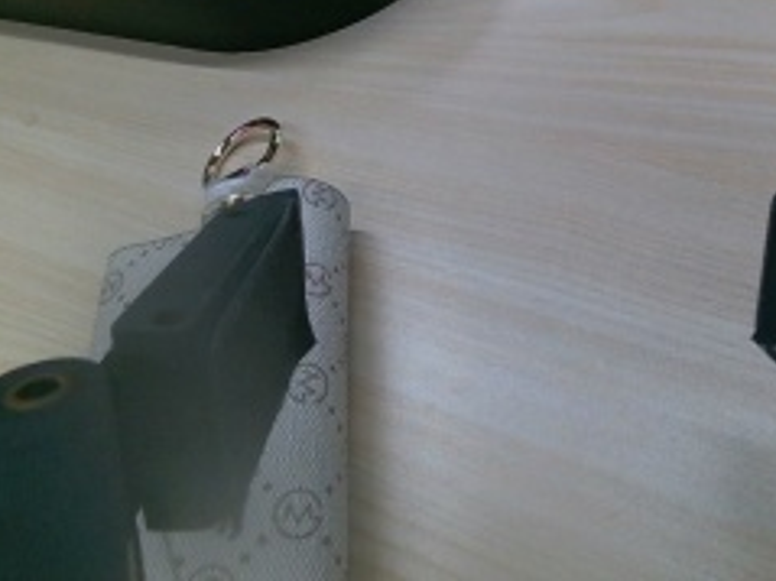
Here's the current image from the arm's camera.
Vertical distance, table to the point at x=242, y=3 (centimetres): 2.1
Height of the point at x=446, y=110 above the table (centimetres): 0.0
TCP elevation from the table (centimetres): 5.3
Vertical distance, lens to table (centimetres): 14.7
